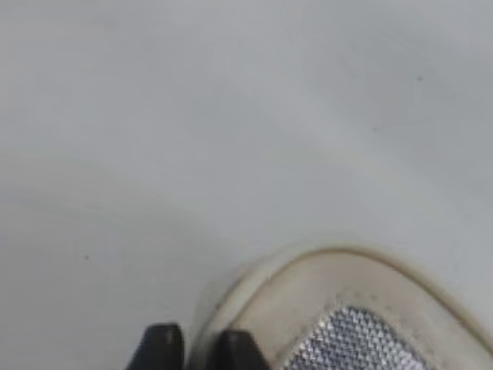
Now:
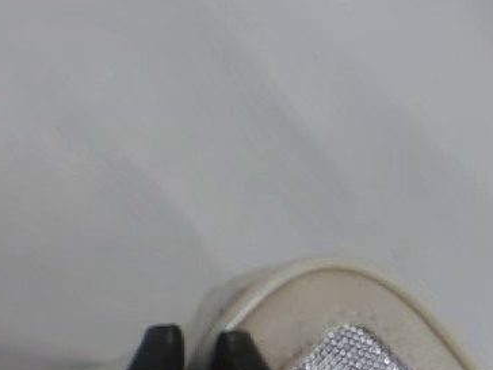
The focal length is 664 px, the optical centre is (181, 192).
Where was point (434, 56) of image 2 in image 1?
out of view
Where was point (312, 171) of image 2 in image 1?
[265, 72]
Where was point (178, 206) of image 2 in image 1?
[141, 151]
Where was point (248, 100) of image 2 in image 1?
[180, 24]
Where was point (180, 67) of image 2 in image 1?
[101, 14]
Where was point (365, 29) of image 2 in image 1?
out of view
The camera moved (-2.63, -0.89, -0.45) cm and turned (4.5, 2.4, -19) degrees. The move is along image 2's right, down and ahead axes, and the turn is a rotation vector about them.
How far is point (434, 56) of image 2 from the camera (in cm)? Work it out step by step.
Match in image 1: out of view, so can't triangulate
Depth ~ 39.8 cm
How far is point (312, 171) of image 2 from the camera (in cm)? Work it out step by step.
Match in image 1: (265, 72)
Lens distortion: small
Without the rotation = (265, 72) rotated by (-4.5, -2.4, 19) degrees = (262, 153)
Shift in x = 262 - 312 = -50 px
Pixels from centre = 262 - 181 = 81 px
Depth = (focal length * move right - pixels from centre * move ahead) / shift = (664 * (-2.63) - 81 * (-0.45)) / (-50) = (-1746.32 - (-36.45)) / (-50) = -1709.87 / (-50) = 34.2 cm
